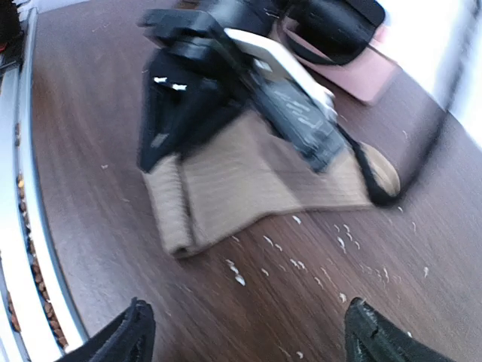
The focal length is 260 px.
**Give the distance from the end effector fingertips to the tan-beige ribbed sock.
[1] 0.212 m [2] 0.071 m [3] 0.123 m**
3

